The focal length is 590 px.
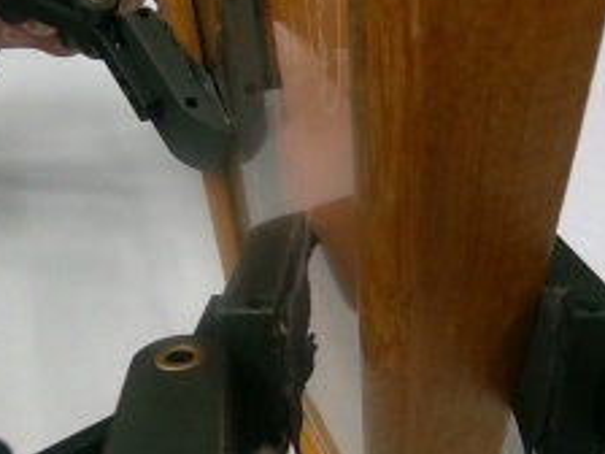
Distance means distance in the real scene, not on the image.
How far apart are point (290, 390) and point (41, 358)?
0.701 feet

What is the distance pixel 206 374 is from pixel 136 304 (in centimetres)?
21.7

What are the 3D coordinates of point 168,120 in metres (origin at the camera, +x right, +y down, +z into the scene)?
(-0.034, -0.028, 0.155)

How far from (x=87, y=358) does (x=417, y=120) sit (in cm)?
23.3

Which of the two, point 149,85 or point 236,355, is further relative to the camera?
point 149,85

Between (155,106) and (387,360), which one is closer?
(387,360)

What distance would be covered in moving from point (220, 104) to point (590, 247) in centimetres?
19.4

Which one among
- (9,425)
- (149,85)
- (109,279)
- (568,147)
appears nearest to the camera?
(568,147)

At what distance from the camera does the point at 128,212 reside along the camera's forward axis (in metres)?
0.32

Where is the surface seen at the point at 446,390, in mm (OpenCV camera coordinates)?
(19, 21, 74)

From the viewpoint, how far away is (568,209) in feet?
0.92

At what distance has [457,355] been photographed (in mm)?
71

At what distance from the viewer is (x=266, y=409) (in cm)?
7.3

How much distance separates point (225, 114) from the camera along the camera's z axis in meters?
0.15

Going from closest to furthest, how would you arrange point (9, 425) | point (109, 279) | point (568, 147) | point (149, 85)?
point (568, 147), point (149, 85), point (9, 425), point (109, 279)

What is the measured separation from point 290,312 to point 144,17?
0.351 ft

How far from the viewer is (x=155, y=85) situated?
0.15 meters

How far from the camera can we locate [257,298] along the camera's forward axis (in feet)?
0.24

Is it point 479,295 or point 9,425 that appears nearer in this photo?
point 479,295

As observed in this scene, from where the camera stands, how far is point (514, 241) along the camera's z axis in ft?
0.21

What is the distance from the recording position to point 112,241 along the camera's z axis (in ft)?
0.99

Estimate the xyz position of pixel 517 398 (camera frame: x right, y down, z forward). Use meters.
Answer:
(0.031, 0.025, 0.082)
